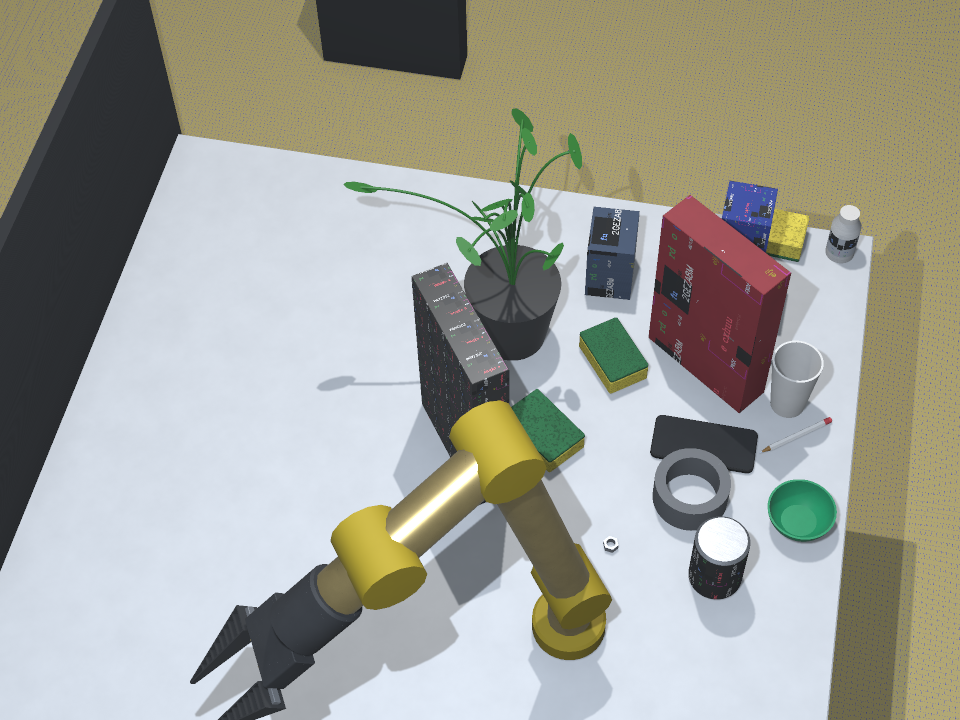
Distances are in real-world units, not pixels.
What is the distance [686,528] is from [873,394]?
1.21 meters

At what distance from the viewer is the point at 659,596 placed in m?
2.31

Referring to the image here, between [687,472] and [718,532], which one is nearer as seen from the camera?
[718,532]

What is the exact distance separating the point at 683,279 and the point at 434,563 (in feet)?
1.75

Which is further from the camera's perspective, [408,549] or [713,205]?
[713,205]

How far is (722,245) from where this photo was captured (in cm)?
227.2

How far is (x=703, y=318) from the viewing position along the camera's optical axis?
2385 mm

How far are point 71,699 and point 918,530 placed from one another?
68.43 inches

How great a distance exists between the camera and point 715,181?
12.339 ft

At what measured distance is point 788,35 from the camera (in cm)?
401.2

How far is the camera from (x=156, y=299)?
260.5 centimetres

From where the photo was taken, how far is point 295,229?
267.9 centimetres

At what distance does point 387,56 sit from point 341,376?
5.225ft

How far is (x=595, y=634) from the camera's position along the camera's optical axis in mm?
2237

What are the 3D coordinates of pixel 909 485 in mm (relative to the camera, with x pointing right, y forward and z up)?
(851, 3314, -249)

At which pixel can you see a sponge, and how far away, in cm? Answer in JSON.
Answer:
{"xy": [613, 355], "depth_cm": 248.7}

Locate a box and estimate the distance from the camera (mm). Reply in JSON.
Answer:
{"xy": [611, 253], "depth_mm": 2499}

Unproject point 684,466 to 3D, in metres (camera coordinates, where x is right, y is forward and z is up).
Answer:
(0.293, 2.392, -0.152)
